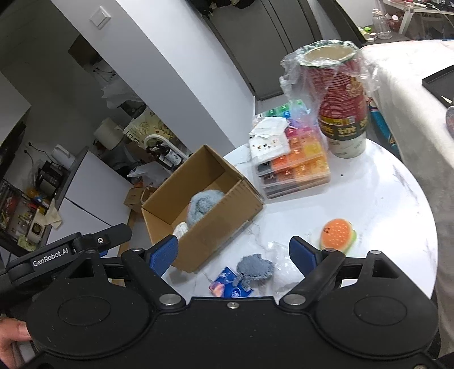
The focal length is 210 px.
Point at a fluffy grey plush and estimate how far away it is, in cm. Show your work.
Pixel: (202, 201)
Edges: (186, 217), (216, 190)
Size in the image = √((216 − 186)² + (217 − 190)²) = 40 px
True size ≈ 7.7 cm
Distance = focal length × true size ÷ size in the image = 210 × 7.7 ÷ 40 = 40.4 cm
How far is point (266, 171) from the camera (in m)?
0.378
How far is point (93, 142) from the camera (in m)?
1.987
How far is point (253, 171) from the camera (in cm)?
47.3
